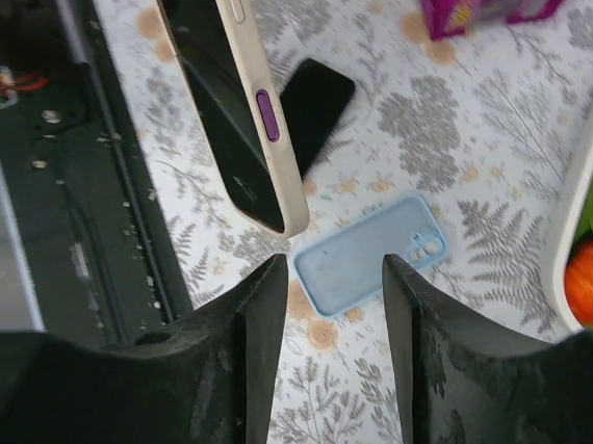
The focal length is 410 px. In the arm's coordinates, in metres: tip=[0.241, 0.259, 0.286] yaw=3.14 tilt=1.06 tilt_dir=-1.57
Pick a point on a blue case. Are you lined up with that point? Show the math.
Blue case: pixel (338, 268)
Where the gripper would land, going straight down: (337, 281)
Error right in the picture ≈ 0.001 m
Error up in the picture ≈ 0.013 m
Picture right, in the arm's axes = (cos(yaw), sin(yaw)) = (cos(3.14), sin(3.14)) = (-1.000, 0.002)
Picture up, in the arm's axes = (-sin(yaw), cos(yaw)) = (-0.002, -1.000)
Move = error right * picture right + error up * picture up = 0.001 * (-1.000, 0.002) + 0.013 * (-0.002, -1.000) = (-0.001, -0.013) m
Target = tip + move = (0.241, 0.259) + (-0.001, -0.013) = (0.240, 0.246) m
Length of the move = sqrt((-0.001)^2 + (-0.013)^2) = 0.013 m
Lined up (within 0.02 m)? 0.013 < 0.02, so yes
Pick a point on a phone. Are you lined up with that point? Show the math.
Phone: pixel (213, 26)
Where the gripper would land, going straight down: (337, 281)
Error right in the picture ≈ -0.040 m
Error up in the picture ≈ 0.080 m
Picture right, in the arm's axes = (cos(yaw), sin(yaw)) = (cos(3.14), sin(3.14)) = (-1.000, 0.002)
Picture up, in the arm's axes = (-sin(yaw), cos(yaw)) = (-0.002, -1.000)
Move = error right * picture right + error up * picture up = -0.040 * (-1.000, 0.002) + 0.080 * (-0.002, -1.000) = (0.040, -0.080) m
Target = tip + move = (0.241, 0.259) + (0.040, -0.080) = (0.281, 0.179) m
Length of the move = sqrt(0.040^2 + (-0.080)^2) = 0.089 m
Lined up (within 0.02 m)? 0.089 >= 0.02, so no
